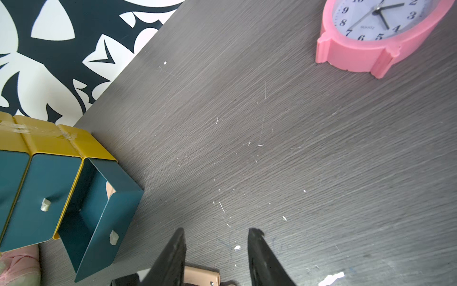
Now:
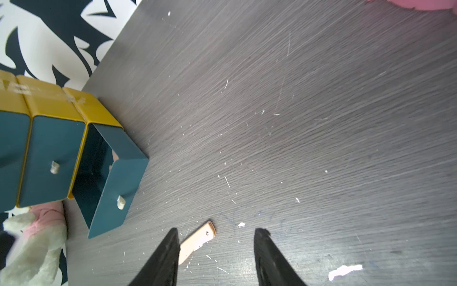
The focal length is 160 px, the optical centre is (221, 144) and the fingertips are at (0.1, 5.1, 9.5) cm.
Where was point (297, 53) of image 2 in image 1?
[272, 97]
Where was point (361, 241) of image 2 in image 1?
[340, 250]
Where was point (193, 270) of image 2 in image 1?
out of view
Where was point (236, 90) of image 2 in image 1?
[226, 125]
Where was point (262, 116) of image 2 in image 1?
[249, 147]
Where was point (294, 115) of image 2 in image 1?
[274, 145]
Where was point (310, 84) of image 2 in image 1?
[284, 121]
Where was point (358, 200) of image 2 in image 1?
[332, 213]
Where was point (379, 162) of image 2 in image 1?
[343, 180]
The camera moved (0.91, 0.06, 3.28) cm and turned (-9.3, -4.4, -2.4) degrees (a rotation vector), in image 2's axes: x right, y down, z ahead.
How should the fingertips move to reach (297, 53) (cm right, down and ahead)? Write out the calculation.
Match in image 1: (272, 97)
Lens distortion: small, but non-square pixels can throw off triangulation
Depth ≈ 19.2 cm
Right of the camera ≈ 9.2 cm
Down from the camera ≈ -10.1 cm
From the fingertips = (right, down, depth) - fingertips = (9.2, -10.1, 19.2) - (0.1, 5.1, 9.5) = (9.1, -15.2, 9.7) cm
Between the fingers? no
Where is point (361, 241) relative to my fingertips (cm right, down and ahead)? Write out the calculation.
Match in image 1: (340, 250)
Lens distortion: small, but non-square pixels can throw off triangulation
Depth ≈ 15.4 cm
Right of the camera ≈ 13.6 cm
Down from the camera ≈ 8.8 cm
From the fingertips = (right, down, depth) - fingertips = (13.6, 8.8, 15.4) - (0.1, 5.1, 9.5) = (13.5, 3.7, 5.9) cm
Between the fingers? no
